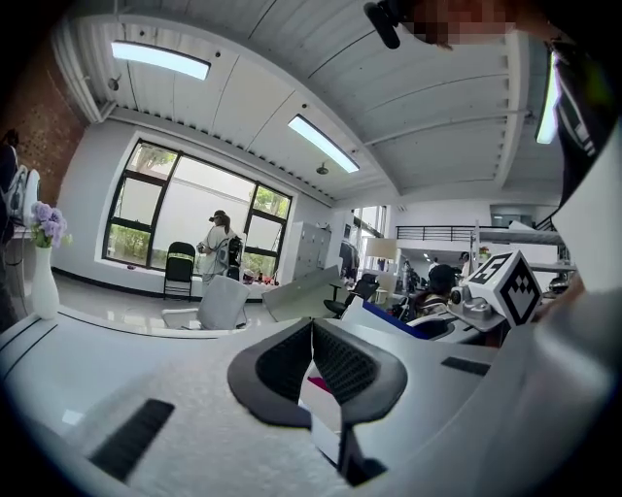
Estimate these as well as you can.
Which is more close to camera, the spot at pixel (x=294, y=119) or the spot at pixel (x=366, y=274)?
The spot at pixel (x=294, y=119) is the nearer one.
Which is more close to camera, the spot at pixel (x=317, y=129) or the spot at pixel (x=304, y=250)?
The spot at pixel (x=317, y=129) is the nearer one.
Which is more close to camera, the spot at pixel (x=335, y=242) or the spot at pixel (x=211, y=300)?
The spot at pixel (x=211, y=300) is the nearer one.
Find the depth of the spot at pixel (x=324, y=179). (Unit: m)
Its depth is about 3.08 metres.
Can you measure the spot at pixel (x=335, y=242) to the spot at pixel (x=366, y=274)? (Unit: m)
About 1.53 metres, straight-line.
